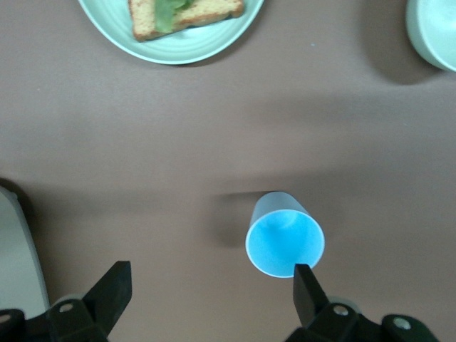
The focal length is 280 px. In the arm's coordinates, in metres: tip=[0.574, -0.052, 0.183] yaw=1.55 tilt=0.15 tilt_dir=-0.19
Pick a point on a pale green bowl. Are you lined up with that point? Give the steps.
Pale green bowl: at (431, 18)
Where the gripper would land: (225, 187)
Error right in the image: about 0.214 m
Error up in the image: about 0.183 m
Image right, in the arm's axes = (cos(yaw), sin(yaw)) = (cos(1.55), sin(1.55)) = (0.021, 1.000)
Image up, in the arm's axes = (-sin(yaw), cos(yaw)) = (-1.000, 0.021)
Move = error right * image right + error up * image up = 0.214 * (0.021, 1.000) + 0.183 * (-1.000, 0.021) = (-0.179, 0.218) m
New position = tip + move = (0.574, -0.052) + (-0.179, 0.218) = (0.395, 0.166) m
Distance to move = sqrt((-0.179)^2 + 0.218^2) = 0.282 m
Lined up (within 0.02 m)? 0.282 >= 0.02, so no
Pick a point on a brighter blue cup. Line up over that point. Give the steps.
Brighter blue cup: at (283, 239)
Where the gripper would land: (225, 187)
Error right in the image: about 0.071 m
Error up in the image: about -0.062 m
Image right, in the arm's axes = (cos(yaw), sin(yaw)) = (cos(1.55), sin(1.55)) = (0.021, 1.000)
Image up, in the arm's axes = (-sin(yaw), cos(yaw)) = (-1.000, 0.021)
Move = error right * image right + error up * image up = 0.071 * (0.021, 1.000) + (-0.062) * (-1.000, 0.021) = (0.063, 0.070) m
New position = tip + move = (0.574, -0.052) + (0.063, 0.070) = (0.637, 0.018) m
Distance to move = sqrt(0.063^2 + 0.070^2) = 0.094 m
Lined up before the move (within 0.02 m)? 0.094 >= 0.02, so no
